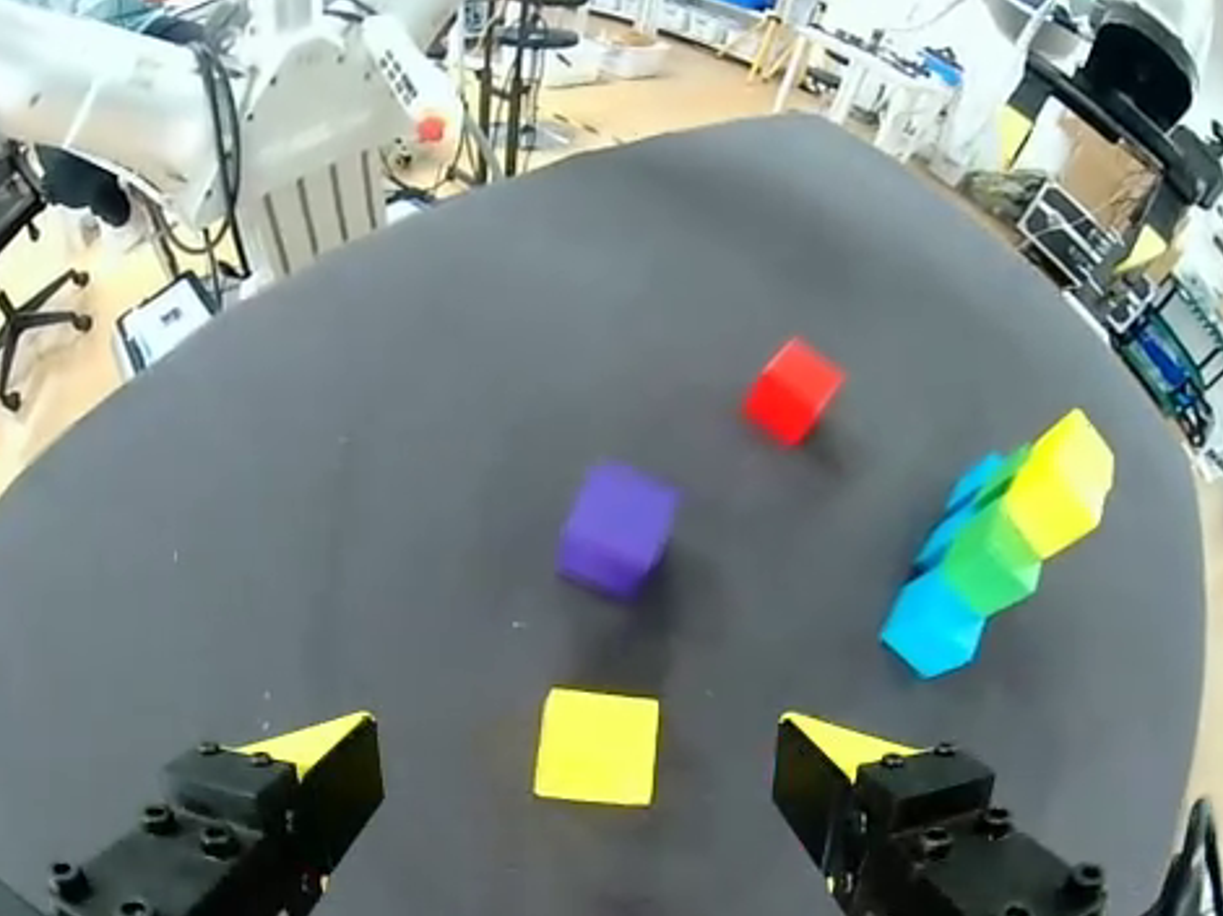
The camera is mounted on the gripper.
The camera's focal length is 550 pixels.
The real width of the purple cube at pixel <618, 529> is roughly 3 centimetres.
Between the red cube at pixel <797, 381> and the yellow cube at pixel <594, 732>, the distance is 16 centimetres.
